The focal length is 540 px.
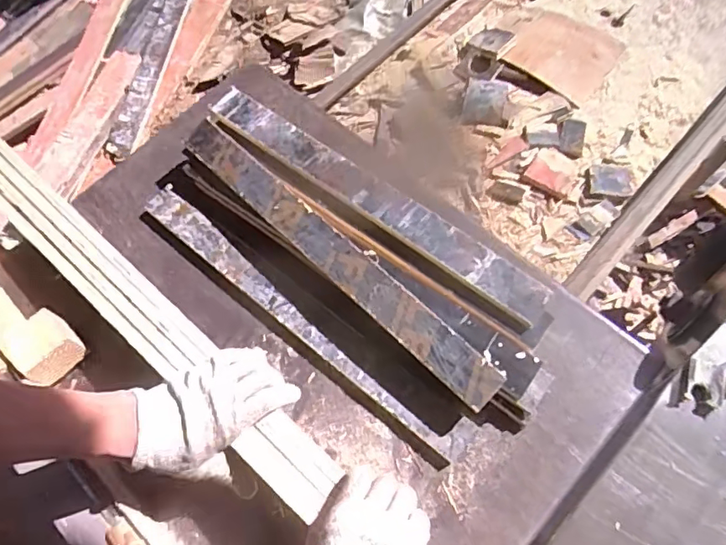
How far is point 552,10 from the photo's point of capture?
0.945m

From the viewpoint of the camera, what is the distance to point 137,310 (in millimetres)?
645

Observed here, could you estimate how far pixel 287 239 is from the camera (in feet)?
2.238

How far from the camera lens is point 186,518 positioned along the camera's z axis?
593 millimetres

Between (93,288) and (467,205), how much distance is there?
521mm

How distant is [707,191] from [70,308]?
1245 millimetres

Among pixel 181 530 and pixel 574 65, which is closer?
pixel 181 530

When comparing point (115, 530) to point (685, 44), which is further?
point (685, 44)

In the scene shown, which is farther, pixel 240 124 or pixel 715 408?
pixel 240 124

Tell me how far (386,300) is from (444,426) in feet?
0.503

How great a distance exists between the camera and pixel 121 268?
2.205 feet

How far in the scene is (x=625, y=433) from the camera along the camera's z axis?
23.11 inches

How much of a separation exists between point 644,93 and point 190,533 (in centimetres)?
89.8

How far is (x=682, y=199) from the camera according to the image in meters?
1.137

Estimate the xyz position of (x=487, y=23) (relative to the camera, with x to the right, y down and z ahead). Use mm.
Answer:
(216, -430, 931)

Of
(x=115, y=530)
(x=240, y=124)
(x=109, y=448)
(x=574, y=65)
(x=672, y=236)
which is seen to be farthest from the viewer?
(x=672, y=236)

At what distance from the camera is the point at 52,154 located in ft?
5.623

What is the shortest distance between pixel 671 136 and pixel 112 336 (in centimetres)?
85.7

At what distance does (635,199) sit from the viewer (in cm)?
75.7

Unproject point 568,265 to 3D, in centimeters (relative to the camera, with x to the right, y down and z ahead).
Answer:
(27.7, -1.0, 72.4)

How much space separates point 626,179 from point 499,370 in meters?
0.400

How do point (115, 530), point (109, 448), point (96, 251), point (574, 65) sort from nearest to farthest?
point (109, 448)
point (115, 530)
point (96, 251)
point (574, 65)

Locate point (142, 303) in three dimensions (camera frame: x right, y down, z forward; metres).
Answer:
(-0.264, 0.038, 0.646)
